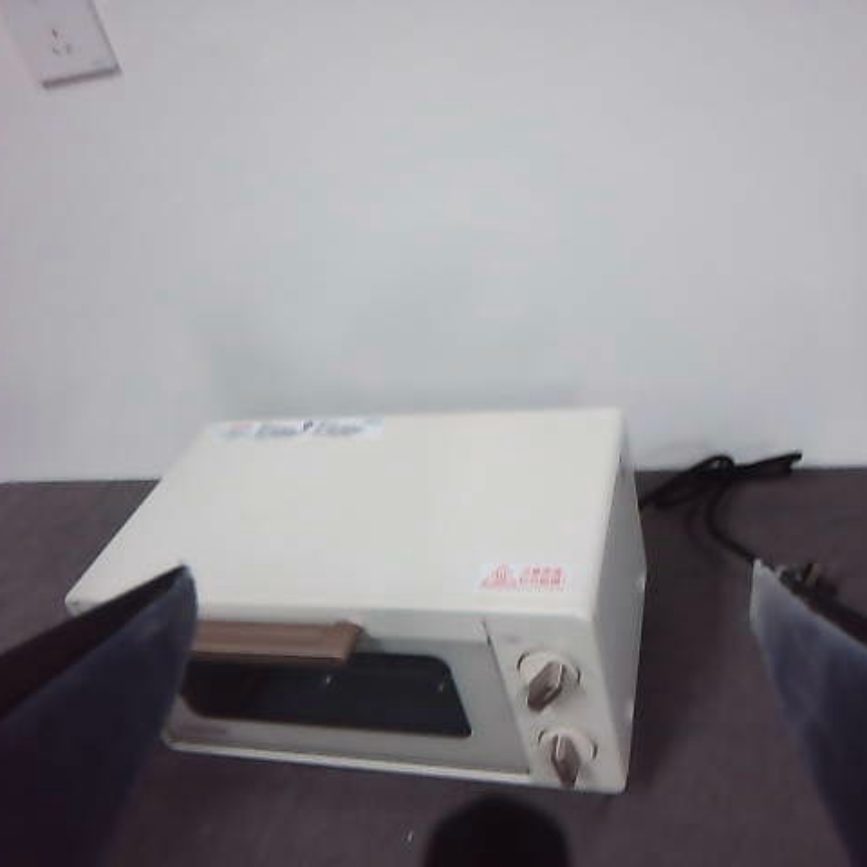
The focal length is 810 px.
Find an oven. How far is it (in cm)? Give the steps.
Location: (401, 508)
Endpoints: (340, 766), (371, 415)
Span in the image = sqrt((371 - 340)**2 + (766 - 415)**2) = 352 px
True span ~ 26.6 cm
Distance = focal length * true span / span in the image = 810 * 26.6 / 352 = 61.2 cm
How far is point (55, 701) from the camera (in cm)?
9.1
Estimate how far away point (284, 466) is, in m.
0.63
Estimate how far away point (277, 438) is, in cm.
66.5
